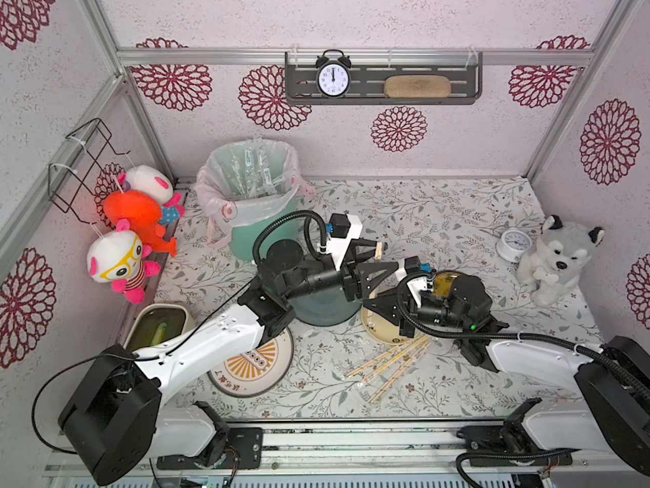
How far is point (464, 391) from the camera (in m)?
0.830
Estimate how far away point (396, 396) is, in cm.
82.2
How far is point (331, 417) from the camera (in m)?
0.796
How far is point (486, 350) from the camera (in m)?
0.636
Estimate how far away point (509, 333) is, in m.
0.630
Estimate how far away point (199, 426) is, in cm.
61.4
